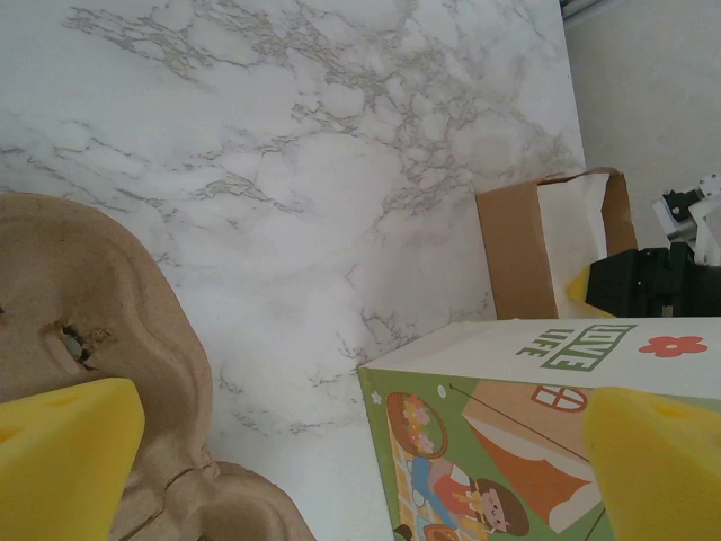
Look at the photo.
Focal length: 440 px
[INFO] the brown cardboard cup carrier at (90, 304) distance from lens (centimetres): 15.0
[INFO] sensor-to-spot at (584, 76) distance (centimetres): 62.0
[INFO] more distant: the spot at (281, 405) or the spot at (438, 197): spot at (438, 197)
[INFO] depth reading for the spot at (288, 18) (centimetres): 27.5
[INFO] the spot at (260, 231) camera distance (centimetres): 24.8
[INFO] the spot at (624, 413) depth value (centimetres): 8.1
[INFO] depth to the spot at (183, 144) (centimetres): 22.4
